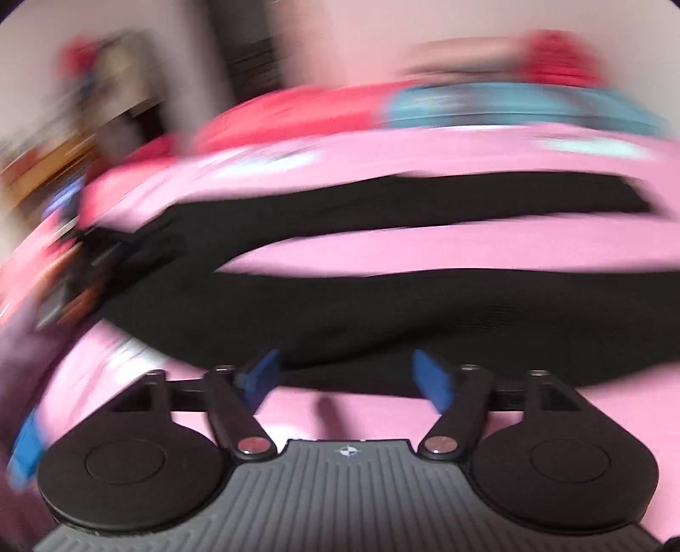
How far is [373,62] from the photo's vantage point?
4.418 feet

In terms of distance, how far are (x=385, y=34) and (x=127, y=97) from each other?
164.6cm

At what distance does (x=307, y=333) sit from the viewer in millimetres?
201

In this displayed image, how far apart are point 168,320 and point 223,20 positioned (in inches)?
90.55

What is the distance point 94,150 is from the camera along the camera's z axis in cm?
139.8

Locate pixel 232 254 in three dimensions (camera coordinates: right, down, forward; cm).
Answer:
(-13.5, -2.3, 35.7)

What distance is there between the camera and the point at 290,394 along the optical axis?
18.2 cm

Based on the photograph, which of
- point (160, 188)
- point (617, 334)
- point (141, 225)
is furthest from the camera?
point (160, 188)

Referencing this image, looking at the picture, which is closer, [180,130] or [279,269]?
[279,269]

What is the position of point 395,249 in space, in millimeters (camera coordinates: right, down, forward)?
(43, -22, 285)

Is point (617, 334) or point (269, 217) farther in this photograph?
point (269, 217)

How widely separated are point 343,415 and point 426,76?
1292 mm

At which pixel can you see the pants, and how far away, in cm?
(383, 314), 19.4 cm

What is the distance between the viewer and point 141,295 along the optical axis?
11.63 inches

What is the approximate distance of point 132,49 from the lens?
132.6 centimetres

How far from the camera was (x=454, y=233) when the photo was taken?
11.03 inches

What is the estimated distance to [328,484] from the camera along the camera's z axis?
0.153 feet

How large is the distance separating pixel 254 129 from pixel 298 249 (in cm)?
94.5
